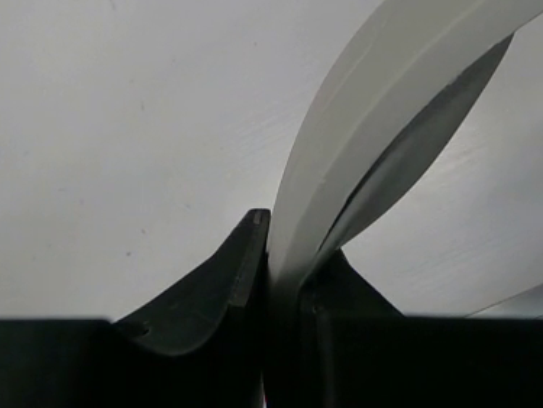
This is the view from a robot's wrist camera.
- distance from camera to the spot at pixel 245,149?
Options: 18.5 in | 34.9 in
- 18.5 in
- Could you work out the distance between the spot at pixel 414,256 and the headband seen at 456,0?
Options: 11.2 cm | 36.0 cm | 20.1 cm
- 36.0 cm
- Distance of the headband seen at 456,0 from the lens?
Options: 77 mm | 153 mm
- 77 mm
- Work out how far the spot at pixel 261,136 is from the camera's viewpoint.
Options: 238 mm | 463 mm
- 463 mm
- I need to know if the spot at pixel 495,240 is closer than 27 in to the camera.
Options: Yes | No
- Yes
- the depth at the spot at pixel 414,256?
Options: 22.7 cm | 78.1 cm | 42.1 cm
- 42.1 cm
